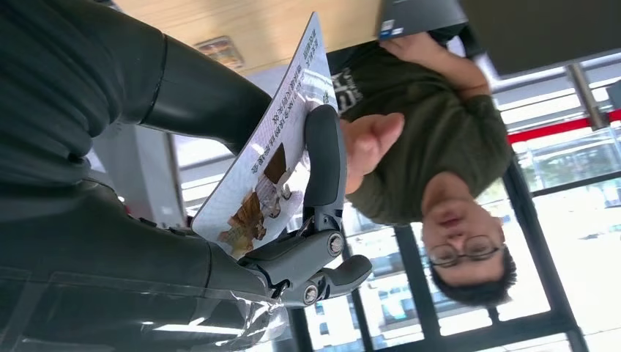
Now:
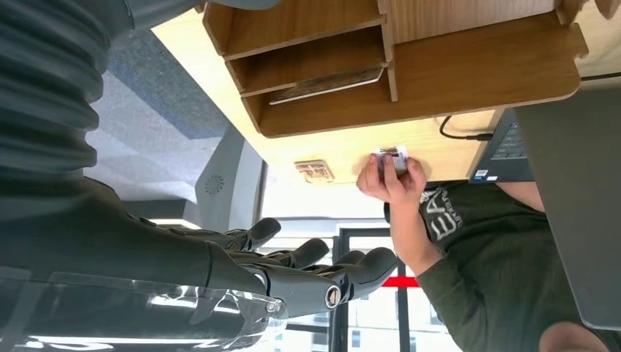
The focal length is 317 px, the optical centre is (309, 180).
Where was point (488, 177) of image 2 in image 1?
[394, 29]
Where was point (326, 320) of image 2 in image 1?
hidden
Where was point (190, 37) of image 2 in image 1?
out of view
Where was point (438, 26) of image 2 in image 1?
out of view
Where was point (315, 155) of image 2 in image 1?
[216, 30]
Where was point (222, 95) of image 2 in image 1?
out of view
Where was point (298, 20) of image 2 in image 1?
out of view
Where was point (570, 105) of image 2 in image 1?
out of view
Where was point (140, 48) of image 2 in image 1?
out of view
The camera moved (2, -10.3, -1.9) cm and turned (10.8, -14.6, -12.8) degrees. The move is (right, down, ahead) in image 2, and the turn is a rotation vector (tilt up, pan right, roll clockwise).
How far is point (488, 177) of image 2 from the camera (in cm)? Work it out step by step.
Match in image 1: (394, 29)
Lens distortion: small
Without the rotation = (394, 29) rotated by (-10.8, 14.6, 12.8) degrees = (507, 116)
Disparity in y = 116 - 177 = -61 px
Pixels from centre = 116 - 180 = -64 px
Depth = (focal length × move down - pixels from centre × move ahead) / disparity = (317 × (-10.3) - (-64) × (-1.9)) / (-61) = (-3265.1 - 121.6) / (-61) = -3386.7 / (-61) = 55.5 cm
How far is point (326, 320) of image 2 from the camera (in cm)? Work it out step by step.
Match in image 1: hidden, so can't triangulate
Depth ≈ 321.0 cm
